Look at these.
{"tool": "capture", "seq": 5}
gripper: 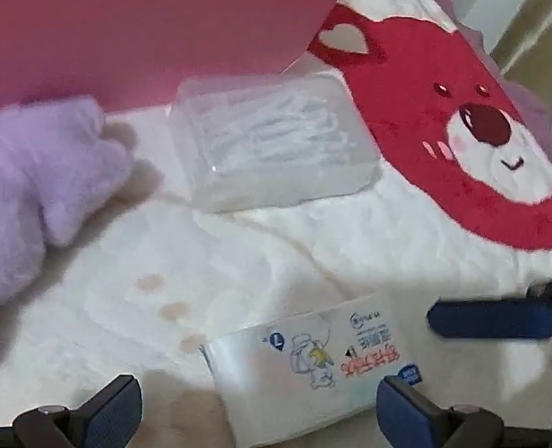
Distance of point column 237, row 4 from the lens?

Roughly 197 mm

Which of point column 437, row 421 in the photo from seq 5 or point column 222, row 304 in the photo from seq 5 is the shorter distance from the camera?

Point column 437, row 421 in the photo from seq 5

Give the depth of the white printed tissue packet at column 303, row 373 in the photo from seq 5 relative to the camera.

Roughly 168 mm

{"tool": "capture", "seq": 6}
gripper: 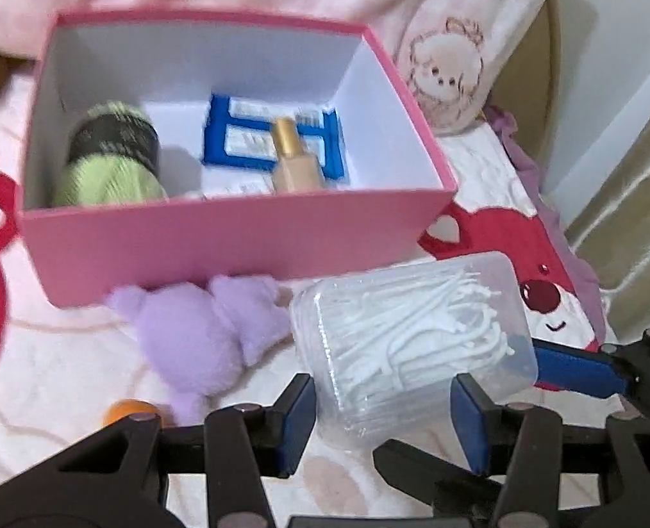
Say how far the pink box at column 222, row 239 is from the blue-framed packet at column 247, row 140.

Roughly 152 mm

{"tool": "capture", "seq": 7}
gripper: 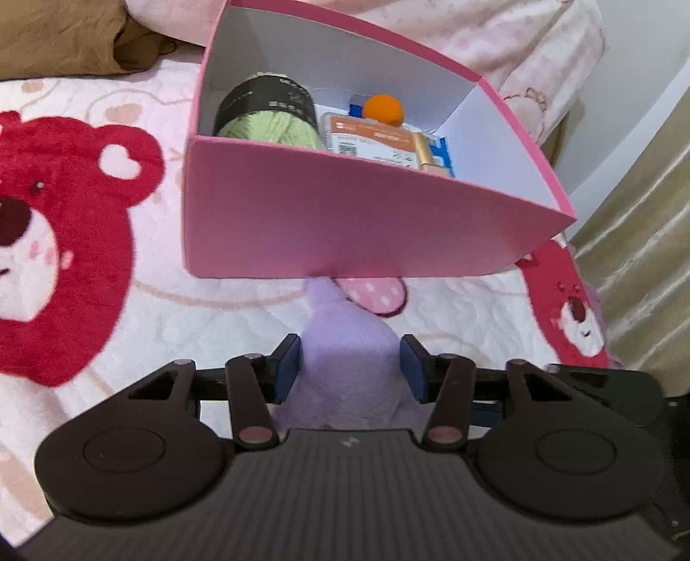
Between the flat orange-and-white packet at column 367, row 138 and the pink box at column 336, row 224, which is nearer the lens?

The pink box

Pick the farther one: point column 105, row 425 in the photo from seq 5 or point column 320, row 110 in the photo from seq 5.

Point column 320, row 110 in the photo from seq 5

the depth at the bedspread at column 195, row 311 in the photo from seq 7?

Roughly 160 mm

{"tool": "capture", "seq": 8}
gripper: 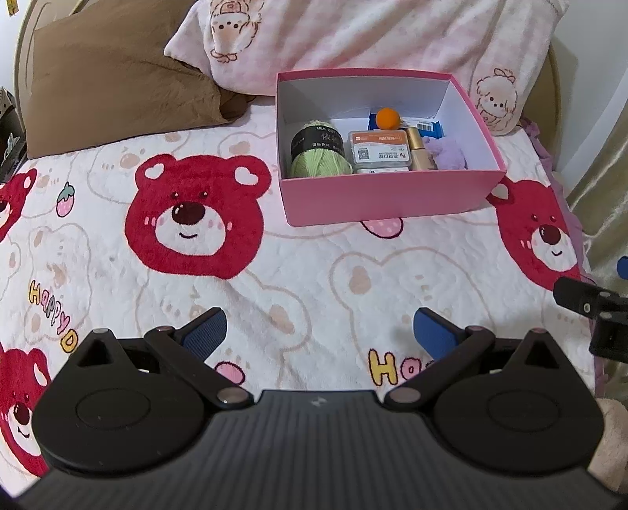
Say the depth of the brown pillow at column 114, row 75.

Roughly 369 mm

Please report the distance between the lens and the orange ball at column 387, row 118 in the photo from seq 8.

Roughly 405 mm

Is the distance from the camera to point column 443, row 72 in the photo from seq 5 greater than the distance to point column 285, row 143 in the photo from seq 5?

Yep

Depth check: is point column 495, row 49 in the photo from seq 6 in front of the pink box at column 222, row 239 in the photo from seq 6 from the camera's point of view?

Nope

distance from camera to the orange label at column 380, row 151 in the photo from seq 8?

Roughly 393 mm

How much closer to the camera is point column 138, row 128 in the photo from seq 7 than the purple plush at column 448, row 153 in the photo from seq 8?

168 mm

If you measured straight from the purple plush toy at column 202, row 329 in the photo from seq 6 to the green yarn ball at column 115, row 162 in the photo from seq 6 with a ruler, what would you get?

Roughly 120 mm

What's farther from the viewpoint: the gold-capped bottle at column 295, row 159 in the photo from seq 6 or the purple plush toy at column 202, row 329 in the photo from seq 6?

The gold-capped bottle

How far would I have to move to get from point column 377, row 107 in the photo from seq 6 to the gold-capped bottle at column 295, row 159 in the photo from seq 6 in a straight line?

Roughly 89 mm

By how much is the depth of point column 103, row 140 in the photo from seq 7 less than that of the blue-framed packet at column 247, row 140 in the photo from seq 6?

233 mm

